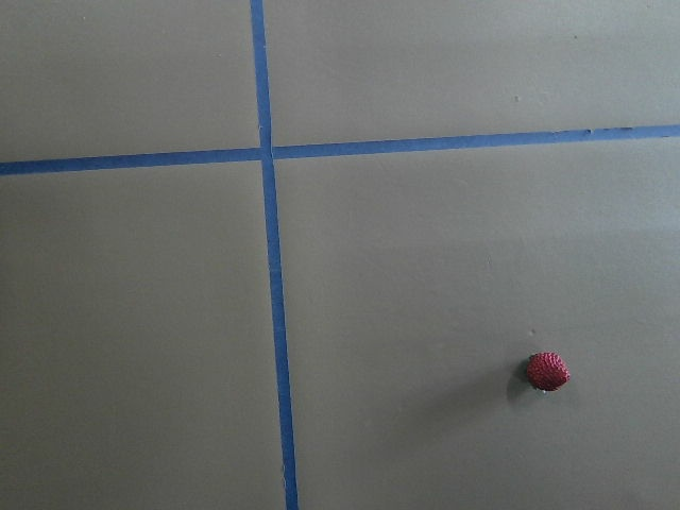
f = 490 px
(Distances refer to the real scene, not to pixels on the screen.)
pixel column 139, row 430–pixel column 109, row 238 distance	150 millimeters
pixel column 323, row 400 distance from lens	390 millimeters
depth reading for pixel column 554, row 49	401 millimeters
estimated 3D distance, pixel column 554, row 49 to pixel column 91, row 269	406 millimeters
